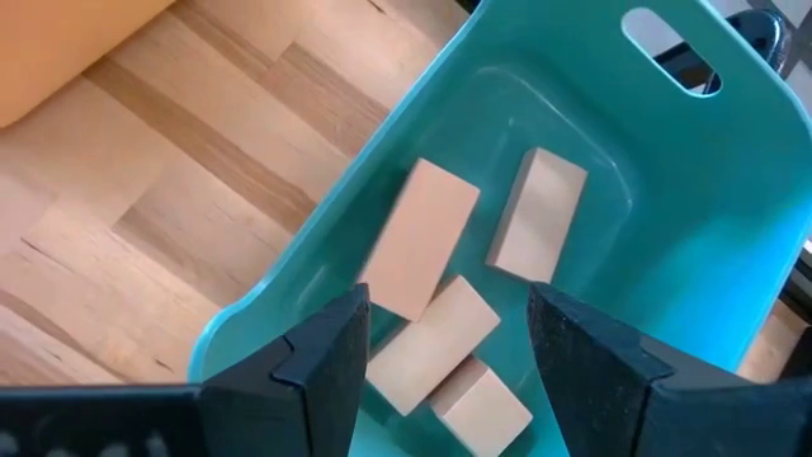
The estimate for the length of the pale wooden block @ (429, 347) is 5.9 cm.
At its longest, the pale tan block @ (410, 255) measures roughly 6.0 cm.
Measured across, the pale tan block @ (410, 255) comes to 2.9 cm.
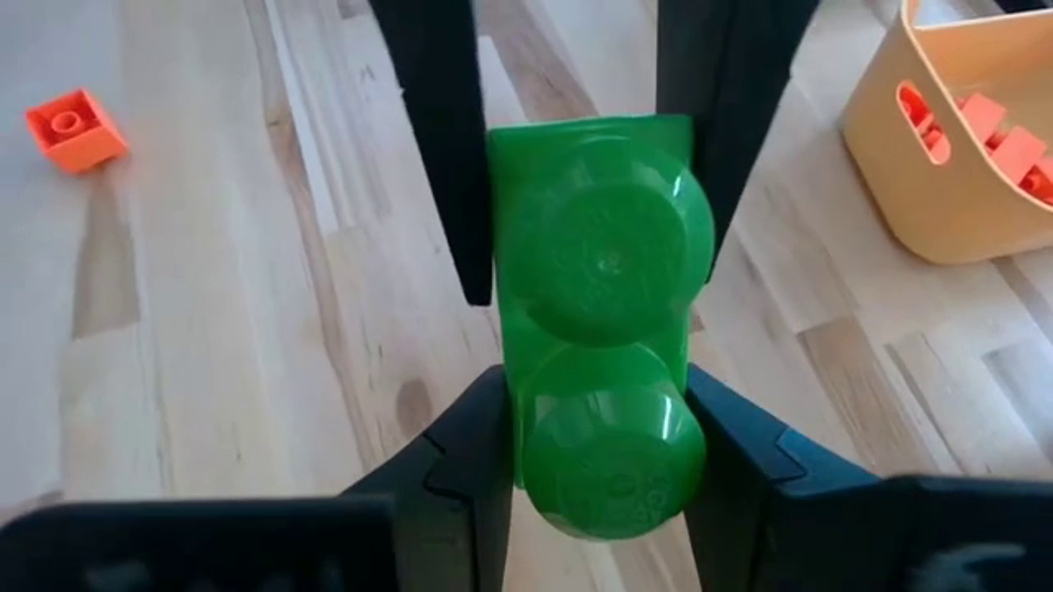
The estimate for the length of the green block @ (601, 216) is 6.4 cm.
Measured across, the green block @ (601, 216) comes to 3.0 cm.
